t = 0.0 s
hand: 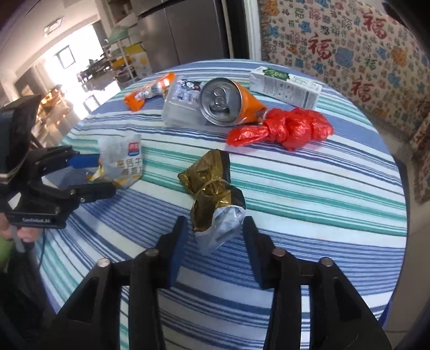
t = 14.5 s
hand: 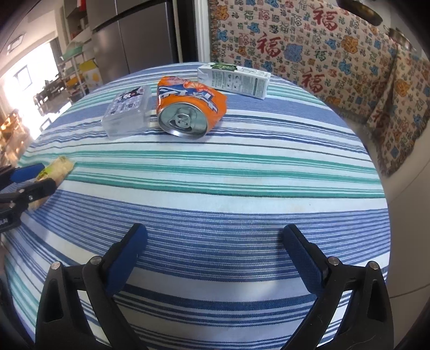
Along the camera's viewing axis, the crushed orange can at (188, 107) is fifteen centimetres out.
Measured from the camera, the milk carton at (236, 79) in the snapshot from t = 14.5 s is twenty-two centimetres away.
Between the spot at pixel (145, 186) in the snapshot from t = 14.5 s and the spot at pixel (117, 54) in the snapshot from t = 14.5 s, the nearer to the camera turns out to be the spot at pixel (145, 186) in the snapshot from t = 14.5 s.
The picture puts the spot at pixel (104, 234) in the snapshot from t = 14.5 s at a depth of eleven centimetres.
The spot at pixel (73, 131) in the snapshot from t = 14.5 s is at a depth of twenty-one centimetres.
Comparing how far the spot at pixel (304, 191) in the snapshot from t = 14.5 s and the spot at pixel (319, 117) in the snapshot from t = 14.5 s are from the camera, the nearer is the spot at pixel (304, 191) in the snapshot from t = 14.5 s.
